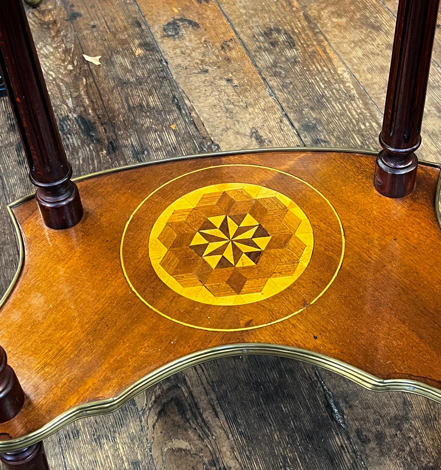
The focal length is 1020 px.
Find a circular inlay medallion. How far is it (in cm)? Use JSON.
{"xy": [231, 247], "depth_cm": 82.0}
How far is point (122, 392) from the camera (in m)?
0.741
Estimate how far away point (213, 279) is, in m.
0.801
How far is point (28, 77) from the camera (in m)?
0.739
